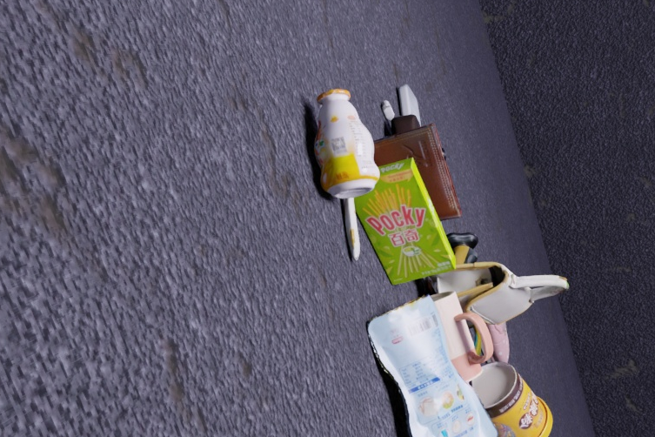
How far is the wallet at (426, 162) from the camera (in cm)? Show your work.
Endpoints: (415, 128), (443, 220)
True size ≈ 12.2 cm
Size in pixels = sqrt((443 - 415)^2 + (220 - 128)^2) = 96 px
Focal length ≈ 800 px
Distance = focal length * true size / size in pixels = 800 * 12.2 / 96 = 101.7 cm
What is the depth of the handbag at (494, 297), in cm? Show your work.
Endpoints: (436, 276), (569, 286)
True size ≈ 18.6 cm
Size in pixels = sqrt((569 - 436)^2 + (286 - 276)^2) = 133 px
Distance = focal length * true size / size in pixels = 800 * 18.6 / 133 = 111.9 cm
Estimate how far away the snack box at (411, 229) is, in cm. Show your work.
Endpoints: (379, 166), (427, 277)
True size ≈ 14.2 cm
Size in pixels = sqrt((427 - 379)^2 + (277 - 166)^2) = 121 px
Distance = focal length * true size / size in pixels = 800 * 14.2 / 121 = 93.9 cm
